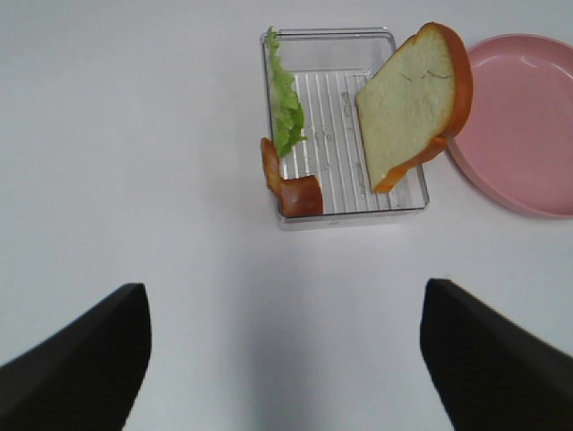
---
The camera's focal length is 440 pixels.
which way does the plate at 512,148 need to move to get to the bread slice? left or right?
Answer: Left.
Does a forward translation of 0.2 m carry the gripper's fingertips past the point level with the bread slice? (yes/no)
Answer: No.
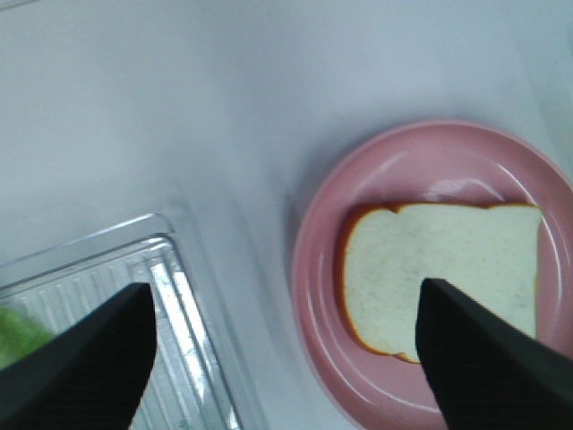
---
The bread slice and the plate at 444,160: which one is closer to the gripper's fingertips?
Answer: The bread slice.
